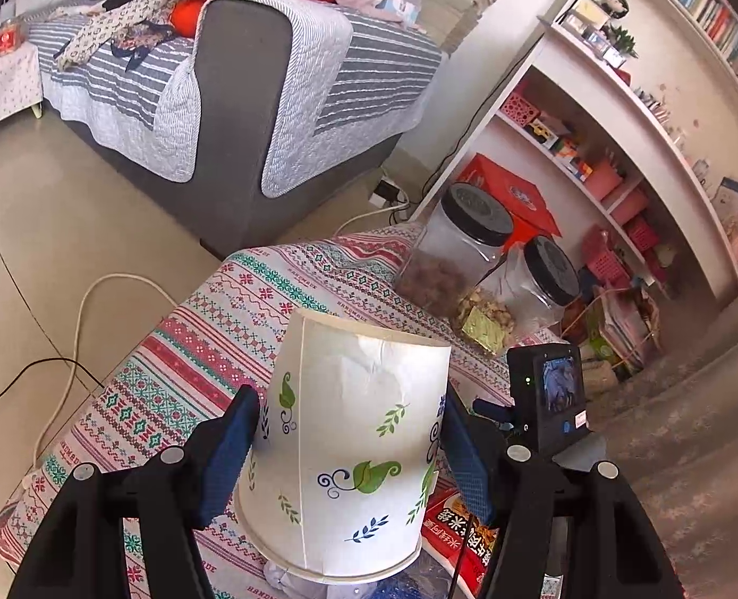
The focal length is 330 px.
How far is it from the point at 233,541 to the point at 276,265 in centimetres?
30.0

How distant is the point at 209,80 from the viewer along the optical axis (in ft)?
1.180

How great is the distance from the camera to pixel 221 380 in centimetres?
27.1

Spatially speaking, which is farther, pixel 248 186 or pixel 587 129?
pixel 587 129

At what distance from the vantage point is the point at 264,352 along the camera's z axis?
30.8cm

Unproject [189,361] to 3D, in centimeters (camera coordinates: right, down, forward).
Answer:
(-16.4, 5.7, 26.5)

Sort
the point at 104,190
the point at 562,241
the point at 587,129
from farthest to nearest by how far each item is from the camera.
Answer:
the point at 562,241
the point at 587,129
the point at 104,190

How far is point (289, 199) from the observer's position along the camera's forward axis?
23.75 inches

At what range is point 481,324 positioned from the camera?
435 millimetres

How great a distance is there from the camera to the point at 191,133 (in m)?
0.426

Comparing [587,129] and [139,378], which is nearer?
[139,378]

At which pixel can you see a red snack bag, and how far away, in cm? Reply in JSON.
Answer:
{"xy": [458, 536], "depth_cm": 21.3}

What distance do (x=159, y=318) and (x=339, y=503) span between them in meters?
0.570

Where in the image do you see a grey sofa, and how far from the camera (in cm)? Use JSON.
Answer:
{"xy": [244, 105], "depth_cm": 36.6}

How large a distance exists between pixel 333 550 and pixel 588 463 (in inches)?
8.28

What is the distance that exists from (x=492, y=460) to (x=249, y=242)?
0.587 metres

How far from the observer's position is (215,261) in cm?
63.7

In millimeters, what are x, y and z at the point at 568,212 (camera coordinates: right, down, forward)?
(767, -335, 1051)

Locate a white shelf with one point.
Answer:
[618, 131]

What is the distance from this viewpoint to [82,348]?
1.329 ft
